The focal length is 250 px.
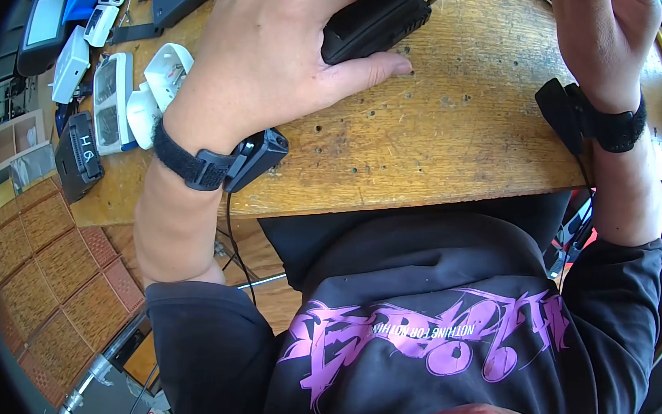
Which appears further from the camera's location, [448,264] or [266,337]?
[266,337]

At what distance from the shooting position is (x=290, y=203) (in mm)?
244

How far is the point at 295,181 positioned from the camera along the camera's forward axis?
23.3 cm

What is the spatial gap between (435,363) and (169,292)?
0.970 ft

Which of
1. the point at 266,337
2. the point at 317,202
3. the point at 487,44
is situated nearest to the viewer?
the point at 487,44

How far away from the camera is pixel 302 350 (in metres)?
0.233

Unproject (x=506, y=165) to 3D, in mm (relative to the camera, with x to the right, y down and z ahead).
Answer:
(156, -37, 180)

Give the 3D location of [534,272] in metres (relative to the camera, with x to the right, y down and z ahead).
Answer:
(0.292, 0.098, 0.261)

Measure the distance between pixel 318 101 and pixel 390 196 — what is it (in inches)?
4.38

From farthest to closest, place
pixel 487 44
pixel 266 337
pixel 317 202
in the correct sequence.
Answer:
pixel 266 337 > pixel 317 202 > pixel 487 44

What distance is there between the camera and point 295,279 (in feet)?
1.618

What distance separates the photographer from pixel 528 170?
0.175 m

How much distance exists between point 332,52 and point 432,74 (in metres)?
0.088

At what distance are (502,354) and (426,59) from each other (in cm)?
27.8

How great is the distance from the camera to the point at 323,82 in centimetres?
14.0

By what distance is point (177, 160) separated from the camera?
0.143 meters

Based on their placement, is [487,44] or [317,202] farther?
[317,202]

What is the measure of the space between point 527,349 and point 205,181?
1.047ft

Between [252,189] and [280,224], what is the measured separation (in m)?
0.221

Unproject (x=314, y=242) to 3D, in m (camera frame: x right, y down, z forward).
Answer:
(-0.030, 0.062, 0.436)

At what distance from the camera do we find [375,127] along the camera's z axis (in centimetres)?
19.7

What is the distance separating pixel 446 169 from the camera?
197 mm

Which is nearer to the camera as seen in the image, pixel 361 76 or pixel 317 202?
pixel 361 76
